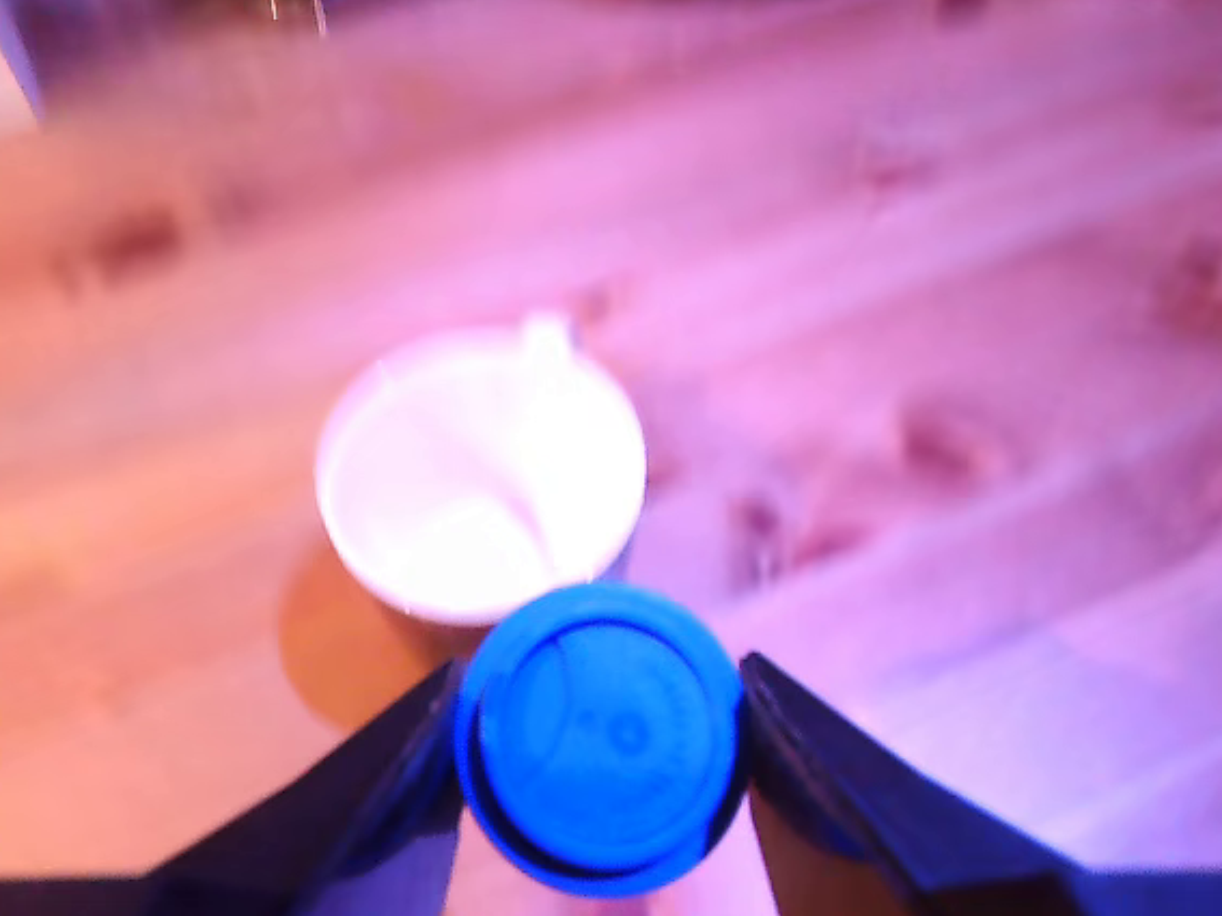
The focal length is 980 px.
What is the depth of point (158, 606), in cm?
30.8
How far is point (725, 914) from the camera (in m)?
0.255
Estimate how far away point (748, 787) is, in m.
0.118
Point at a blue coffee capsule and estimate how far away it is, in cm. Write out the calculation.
Position in the image: (600, 755)
Edge pixels: (599, 585), (599, 895)
Apparent size = 895 − 585 = 310 px
True size ≈ 3.4 cm
Depth = focal length × true size / apparent size = 980 × 3.4 / 310 = 10.7 cm
